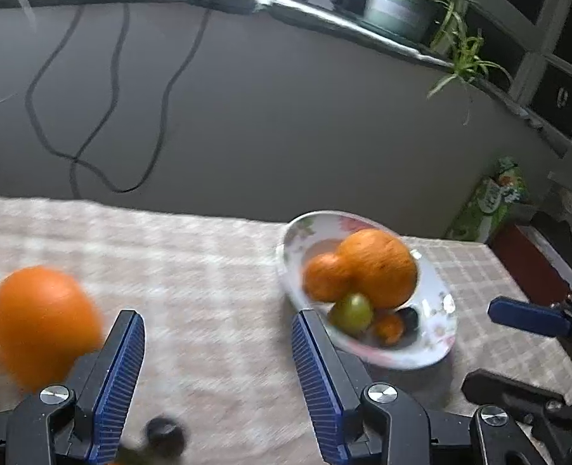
Question: I want to know how far the spot at [230, 446] is from the camera. [millimeters]
Answer: 204 mm

Question: Length of the straight line joining the spot at [366, 118] and the spot at [524, 20] (millimeters)?
Answer: 1651 mm

Question: what's the real distance the spot at [536, 74] to the spot at [230, 446]
[millimeters]
Answer: 2373 mm

Question: Can you tell if the spot at [366, 118] is more than 350 mm away from the camera? True or false?
Answer: True

Question: Tell me the distance between the camera and the spot at [333, 235]. [millimeters]
Answer: 377 mm

Question: Does the spot at [502, 222] appear deeper in the image than the spot at [536, 74]? True or false?
Answer: False

